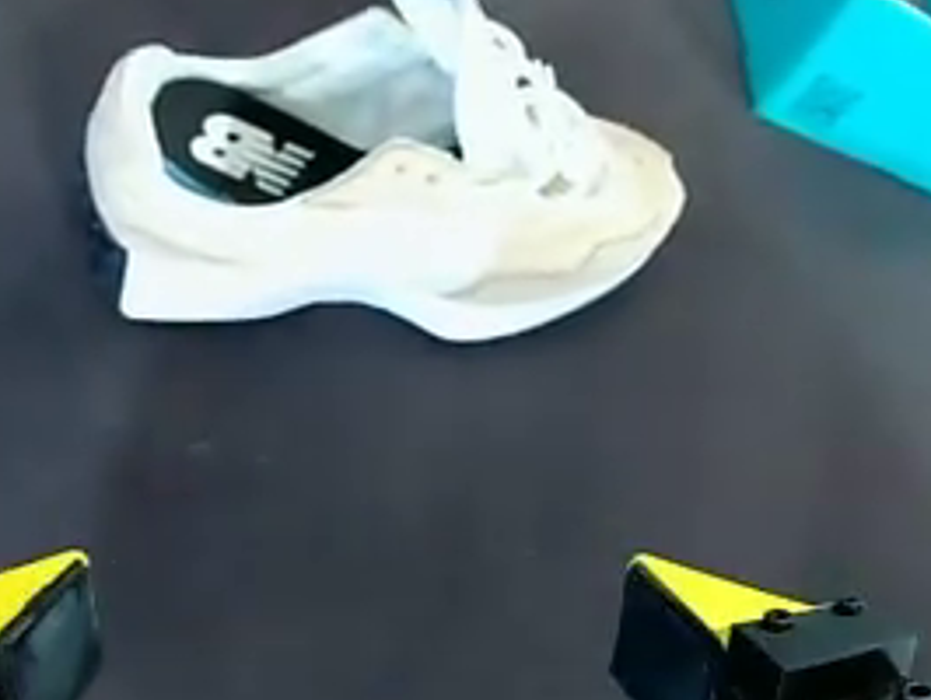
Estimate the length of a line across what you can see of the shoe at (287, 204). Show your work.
Physical span ~ 21.5 cm
Endpoints: (122, 261), (580, 106)
Span in pixels = sqrt((580 - 122)**2 + (261 - 106)**2) = 484 px
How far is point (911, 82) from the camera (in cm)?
38.1
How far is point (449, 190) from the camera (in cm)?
27.6
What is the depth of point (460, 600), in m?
0.300
